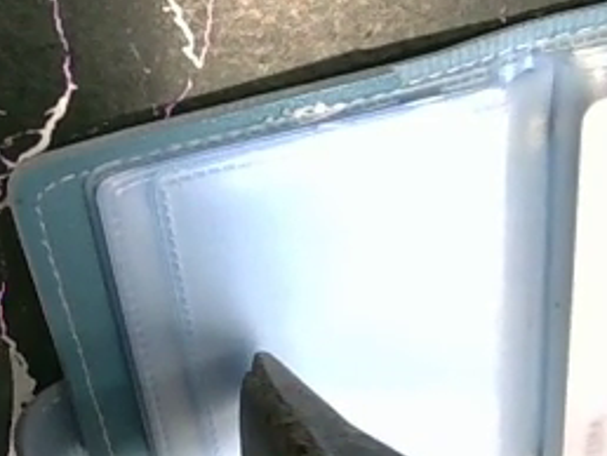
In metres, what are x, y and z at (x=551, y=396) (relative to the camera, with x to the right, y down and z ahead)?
(0.043, 0.030, 0.173)

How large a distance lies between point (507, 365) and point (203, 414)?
54 millimetres

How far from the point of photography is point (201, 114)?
13.3 centimetres

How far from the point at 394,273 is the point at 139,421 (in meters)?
0.047

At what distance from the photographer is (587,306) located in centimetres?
16.2

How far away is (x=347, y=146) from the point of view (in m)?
0.138

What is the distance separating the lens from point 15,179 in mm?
127

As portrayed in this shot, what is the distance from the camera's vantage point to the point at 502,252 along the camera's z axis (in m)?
0.155

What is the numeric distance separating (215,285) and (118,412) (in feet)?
0.089

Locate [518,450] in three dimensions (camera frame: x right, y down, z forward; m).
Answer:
(0.039, 0.041, 0.178)

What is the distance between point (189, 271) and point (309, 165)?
2.4 cm

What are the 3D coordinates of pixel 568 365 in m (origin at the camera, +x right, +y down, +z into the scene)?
(0.044, 0.024, 0.167)

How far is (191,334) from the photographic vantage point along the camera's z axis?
143 mm

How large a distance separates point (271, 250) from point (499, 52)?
0.044 m

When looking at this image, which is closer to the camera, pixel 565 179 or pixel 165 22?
pixel 165 22

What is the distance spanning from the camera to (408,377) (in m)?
0.162

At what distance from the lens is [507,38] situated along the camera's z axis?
0.466 ft

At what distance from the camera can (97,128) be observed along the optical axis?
13.0cm
